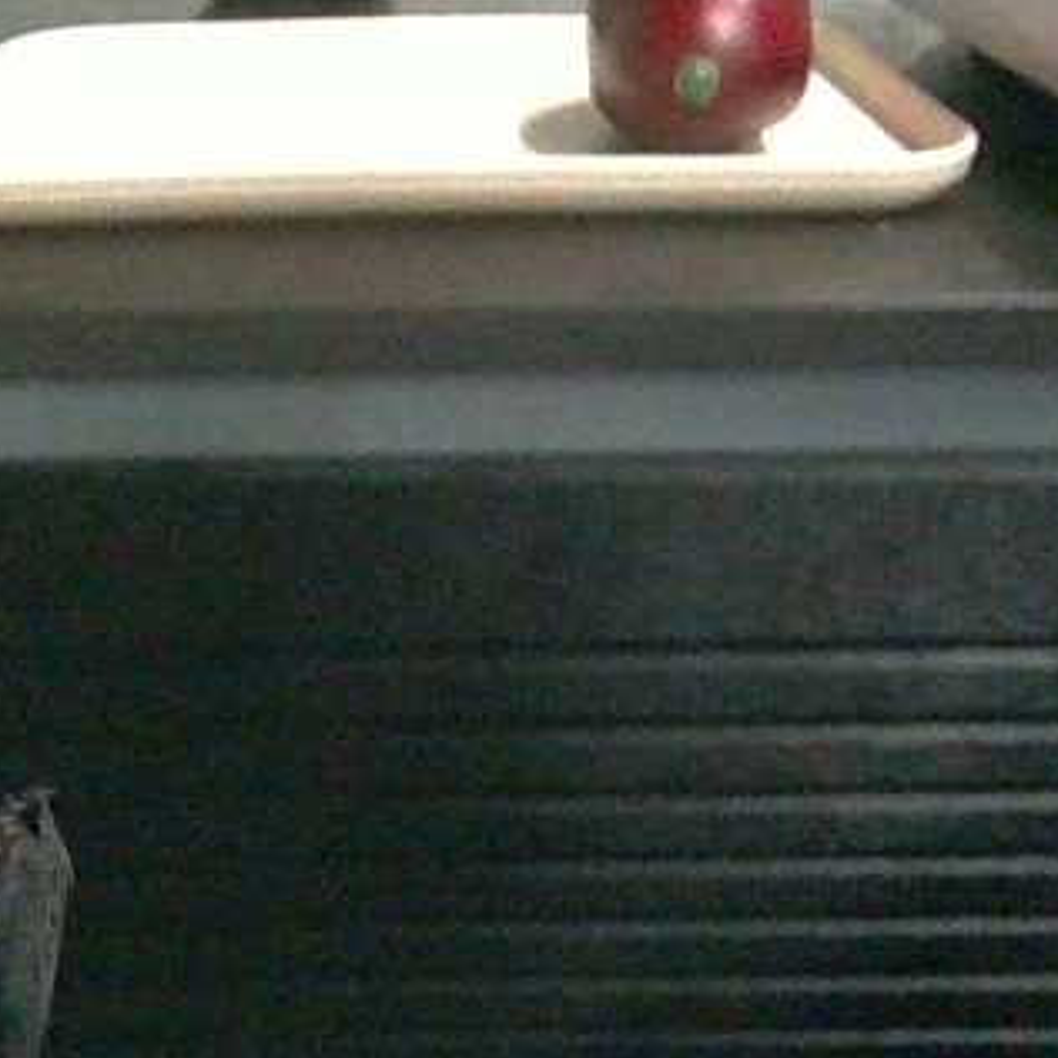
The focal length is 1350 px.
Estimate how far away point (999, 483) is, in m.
0.298
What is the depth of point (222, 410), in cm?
29.8
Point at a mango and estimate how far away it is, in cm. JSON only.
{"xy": [698, 41], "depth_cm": 34.2}
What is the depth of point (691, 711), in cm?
32.7
